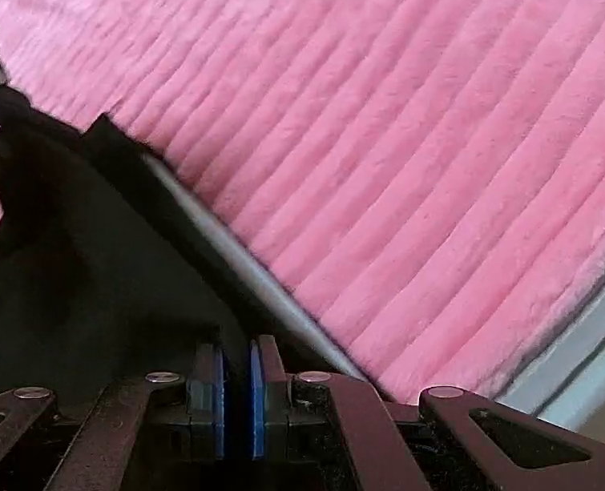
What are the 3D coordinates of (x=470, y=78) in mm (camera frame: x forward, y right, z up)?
(225, 68, 64)

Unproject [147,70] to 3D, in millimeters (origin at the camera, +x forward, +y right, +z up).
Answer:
(334, -90, 103)

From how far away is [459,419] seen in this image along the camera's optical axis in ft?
0.269

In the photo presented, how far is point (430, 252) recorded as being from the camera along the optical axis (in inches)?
8.41

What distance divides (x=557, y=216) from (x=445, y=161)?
4.9 cm

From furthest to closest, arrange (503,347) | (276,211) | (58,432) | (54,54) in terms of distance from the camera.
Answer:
(54,54) > (276,211) > (503,347) > (58,432)

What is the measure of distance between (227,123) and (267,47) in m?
0.045

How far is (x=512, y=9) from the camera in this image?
223mm

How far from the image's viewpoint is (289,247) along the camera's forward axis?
24.4 cm

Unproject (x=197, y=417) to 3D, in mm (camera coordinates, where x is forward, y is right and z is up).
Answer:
(94, -16, -28)

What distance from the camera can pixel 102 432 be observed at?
2.97 inches

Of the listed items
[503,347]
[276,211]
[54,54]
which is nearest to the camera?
[503,347]

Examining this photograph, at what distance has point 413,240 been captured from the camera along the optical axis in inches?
8.56

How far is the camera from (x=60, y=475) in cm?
6.4

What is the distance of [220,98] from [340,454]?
0.243 meters

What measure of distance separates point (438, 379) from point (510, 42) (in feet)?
0.431

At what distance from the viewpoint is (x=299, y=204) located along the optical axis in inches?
9.77

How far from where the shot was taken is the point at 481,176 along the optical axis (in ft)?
0.693

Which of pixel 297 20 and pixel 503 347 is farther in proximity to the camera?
pixel 297 20

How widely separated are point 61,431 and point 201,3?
303mm

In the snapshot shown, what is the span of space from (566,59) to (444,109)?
53 mm

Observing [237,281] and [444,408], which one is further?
[237,281]
